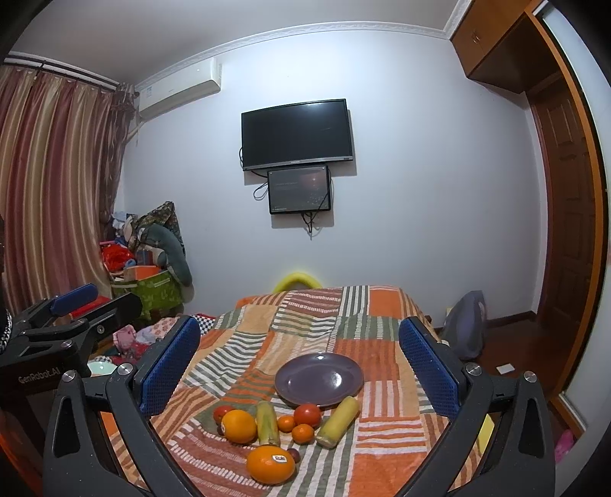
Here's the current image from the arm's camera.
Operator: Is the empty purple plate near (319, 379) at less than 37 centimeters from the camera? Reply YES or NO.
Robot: NO.
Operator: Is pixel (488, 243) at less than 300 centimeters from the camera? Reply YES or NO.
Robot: YES.
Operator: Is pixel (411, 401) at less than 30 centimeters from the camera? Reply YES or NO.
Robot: NO.
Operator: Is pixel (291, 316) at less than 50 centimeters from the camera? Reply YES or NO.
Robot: NO.
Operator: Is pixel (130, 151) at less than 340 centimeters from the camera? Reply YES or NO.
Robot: YES.
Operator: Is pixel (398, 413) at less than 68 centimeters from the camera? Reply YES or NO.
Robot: YES.
